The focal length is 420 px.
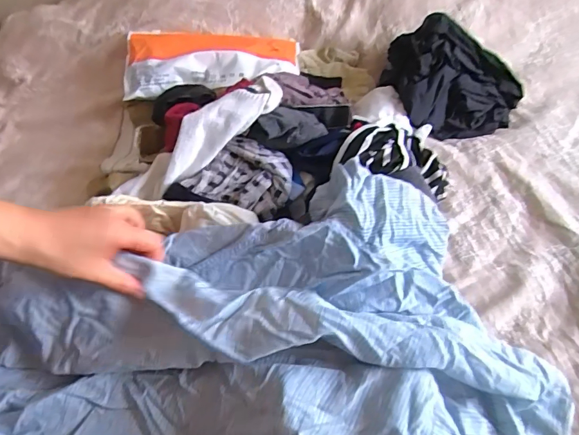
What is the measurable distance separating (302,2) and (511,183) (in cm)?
45.0

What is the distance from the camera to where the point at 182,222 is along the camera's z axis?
46.3 cm

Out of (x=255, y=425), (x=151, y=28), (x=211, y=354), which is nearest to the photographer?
(x=255, y=425)

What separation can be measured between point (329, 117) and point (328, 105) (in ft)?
0.050

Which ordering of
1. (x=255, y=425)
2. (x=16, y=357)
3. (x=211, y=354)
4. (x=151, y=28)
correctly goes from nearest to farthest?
(x=255, y=425), (x=211, y=354), (x=16, y=357), (x=151, y=28)

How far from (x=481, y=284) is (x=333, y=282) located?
20.4 cm

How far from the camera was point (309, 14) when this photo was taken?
71.0cm

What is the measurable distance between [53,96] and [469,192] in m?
0.686

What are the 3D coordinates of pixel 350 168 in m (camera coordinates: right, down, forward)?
(0.064, -0.051, 0.433)

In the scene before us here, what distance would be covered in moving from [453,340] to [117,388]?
0.314m

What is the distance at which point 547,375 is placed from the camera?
37.2 cm

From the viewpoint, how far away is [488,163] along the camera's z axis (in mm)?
585

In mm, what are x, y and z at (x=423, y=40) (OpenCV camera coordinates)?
(195, -257, 608)

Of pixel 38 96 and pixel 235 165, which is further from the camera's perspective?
pixel 38 96

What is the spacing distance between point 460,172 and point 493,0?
355 millimetres

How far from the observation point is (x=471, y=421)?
350 mm

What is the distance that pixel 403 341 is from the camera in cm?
33.1

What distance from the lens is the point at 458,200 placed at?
0.551 m

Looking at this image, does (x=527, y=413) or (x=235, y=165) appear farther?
(x=235, y=165)

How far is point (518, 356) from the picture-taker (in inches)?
14.63

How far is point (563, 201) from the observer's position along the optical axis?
53.6 cm

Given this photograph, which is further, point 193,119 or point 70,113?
point 70,113

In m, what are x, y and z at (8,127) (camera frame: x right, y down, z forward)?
(-0.457, -0.146, 0.680)
